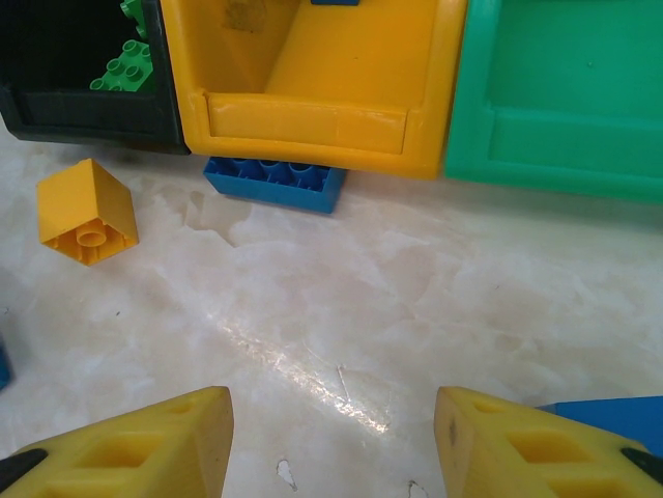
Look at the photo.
To center the containers located at (310, 119) on the tool axis, the gripper moves 0.4 inches left and 1.9 inches up.
Depth-wise, along the approach, the containers located at (310, 119) lies in front of the fingers by 4.4 inches.
